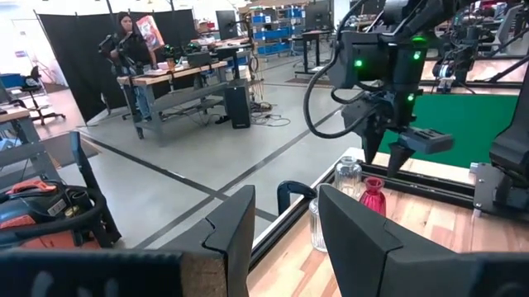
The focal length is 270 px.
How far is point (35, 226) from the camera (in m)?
1.32
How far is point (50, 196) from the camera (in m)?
1.42
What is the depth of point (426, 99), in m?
1.39
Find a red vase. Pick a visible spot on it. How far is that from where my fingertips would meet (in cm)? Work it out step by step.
Where the fingertips would meet: at (290, 197), depth ≈ 11.0 cm
Red vase: at (374, 198), depth ≈ 52.1 cm
Ahead = object depth - fingertip depth = 52.1 - 11.0 = 41.1 cm
Right of the fingertips ≈ 20.0 cm
Down from the fingertips ≈ 7.4 cm
Distance = √(ahead² + right² + down²) = √(41.1² + 20.0² + 7.4²) = 46.3 cm
